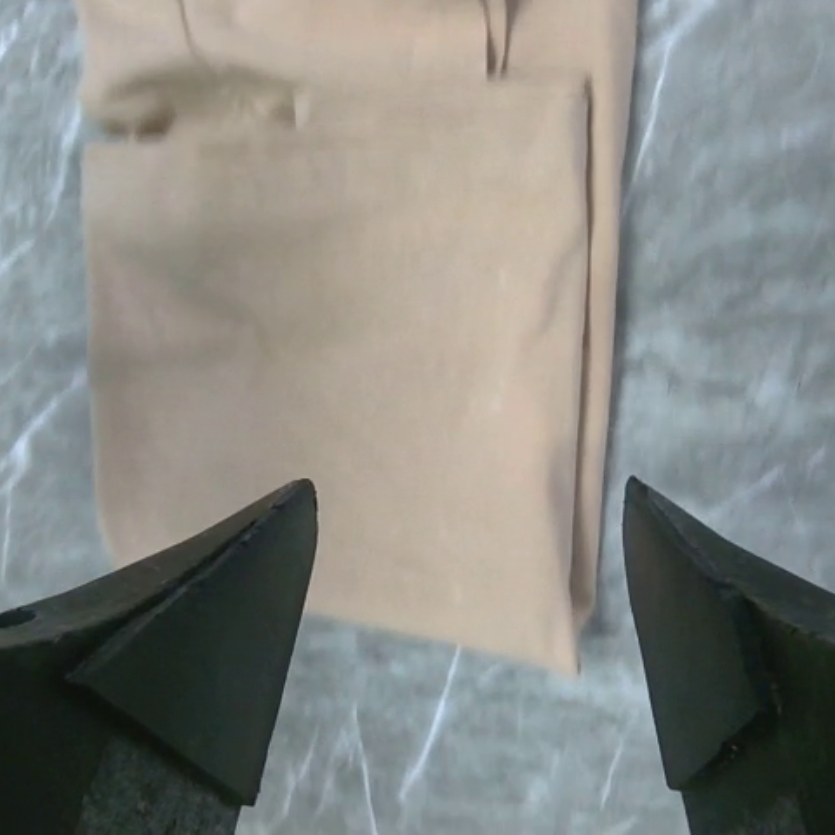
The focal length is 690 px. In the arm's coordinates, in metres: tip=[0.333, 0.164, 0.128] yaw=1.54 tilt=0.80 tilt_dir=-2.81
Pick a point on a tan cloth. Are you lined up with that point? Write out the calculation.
Tan cloth: at (350, 256)
Where the gripper would land if it went straight down: (580, 425)
Error right in the image ≈ -0.098 m
Error up in the image ≈ 0.064 m
Image right, in the arm's axes = (cos(yaw), sin(yaw)) = (cos(1.54), sin(1.54)) = (0.031, 1.000)
Image up, in the arm's axes = (-sin(yaw), cos(yaw)) = (-1.000, 0.031)
Move = error right × image right + error up × image up = -0.098 × (0.031, 1.000) + 0.064 × (-1.000, 0.031) = (-0.067, -0.096) m
New position = tip + move = (0.333, 0.164) + (-0.067, -0.096) = (0.266, 0.068) m
Length of the move = √((-0.067)² + (-0.096)²) = 0.117 m
Lined up (within 0.02 m)? 0.117 ≥ 0.02, so no
